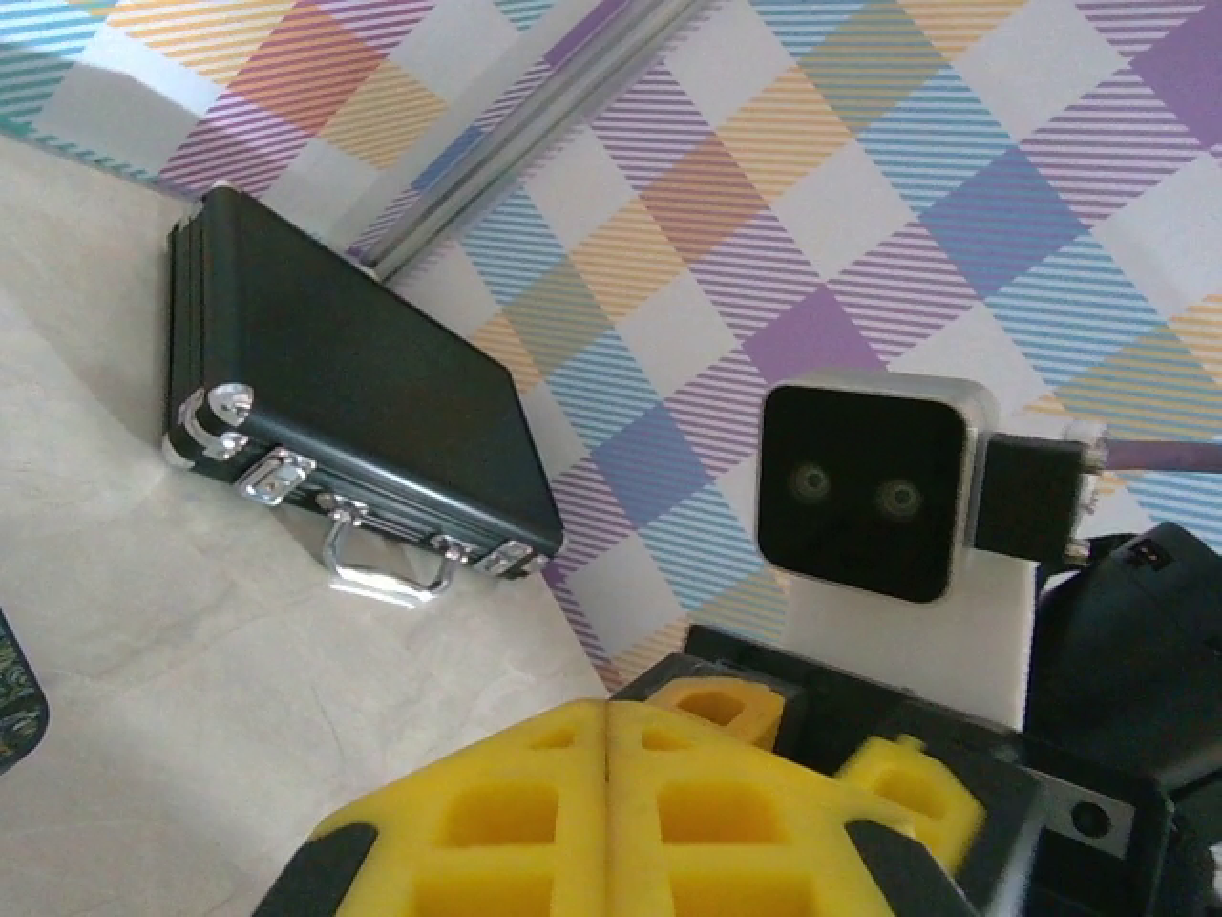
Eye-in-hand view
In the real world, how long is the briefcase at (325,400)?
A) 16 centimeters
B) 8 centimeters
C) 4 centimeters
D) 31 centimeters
D)
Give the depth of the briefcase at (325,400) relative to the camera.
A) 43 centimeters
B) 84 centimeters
A)
